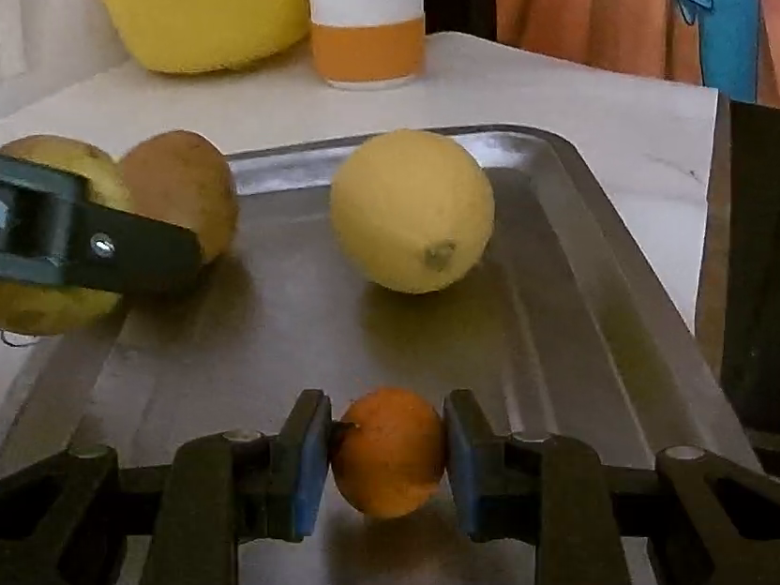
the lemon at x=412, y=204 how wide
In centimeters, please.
5.2 centimeters.

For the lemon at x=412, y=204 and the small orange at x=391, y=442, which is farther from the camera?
The lemon.

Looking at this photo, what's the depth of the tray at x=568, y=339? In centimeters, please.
21.8 centimeters.

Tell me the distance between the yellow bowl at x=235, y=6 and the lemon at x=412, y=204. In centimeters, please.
31.1 centimeters.

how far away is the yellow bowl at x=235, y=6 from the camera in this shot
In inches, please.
18.4 inches.

